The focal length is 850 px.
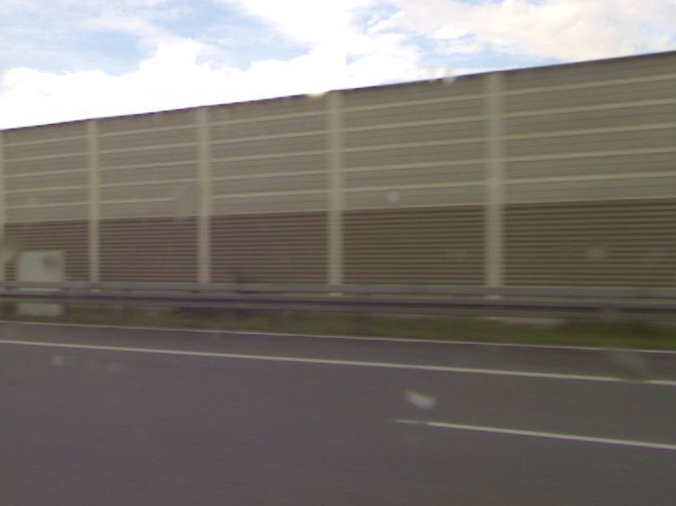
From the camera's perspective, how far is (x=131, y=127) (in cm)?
2513

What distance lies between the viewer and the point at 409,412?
8.75 metres

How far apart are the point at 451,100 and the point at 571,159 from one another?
309cm

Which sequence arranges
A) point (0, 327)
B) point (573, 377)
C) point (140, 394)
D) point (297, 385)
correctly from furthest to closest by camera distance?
point (0, 327), point (573, 377), point (297, 385), point (140, 394)

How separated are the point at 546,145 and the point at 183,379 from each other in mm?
12653

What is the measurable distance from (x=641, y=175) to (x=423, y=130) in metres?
4.94

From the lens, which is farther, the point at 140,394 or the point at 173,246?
the point at 173,246

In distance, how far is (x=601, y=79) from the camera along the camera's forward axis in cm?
2025

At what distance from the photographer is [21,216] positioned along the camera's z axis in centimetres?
2693

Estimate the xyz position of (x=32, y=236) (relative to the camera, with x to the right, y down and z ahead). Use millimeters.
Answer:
(-9907, -542, 26539)

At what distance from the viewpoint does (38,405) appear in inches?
335

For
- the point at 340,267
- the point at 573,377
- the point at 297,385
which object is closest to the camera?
the point at 297,385

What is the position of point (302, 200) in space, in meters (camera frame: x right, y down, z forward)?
(-1.01, -1.35, 23.04)

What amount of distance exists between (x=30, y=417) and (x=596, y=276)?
15002 millimetres

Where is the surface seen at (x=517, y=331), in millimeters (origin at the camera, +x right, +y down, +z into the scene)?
(3823, 1655, 19620)

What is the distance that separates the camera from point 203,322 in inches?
851

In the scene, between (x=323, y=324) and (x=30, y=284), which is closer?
(x=323, y=324)

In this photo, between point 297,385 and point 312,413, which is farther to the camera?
point 297,385

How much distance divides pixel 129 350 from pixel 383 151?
10.2m

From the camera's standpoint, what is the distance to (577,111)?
20.4 meters

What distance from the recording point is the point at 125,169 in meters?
25.2

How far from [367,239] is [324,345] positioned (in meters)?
7.05

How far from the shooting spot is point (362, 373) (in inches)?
458
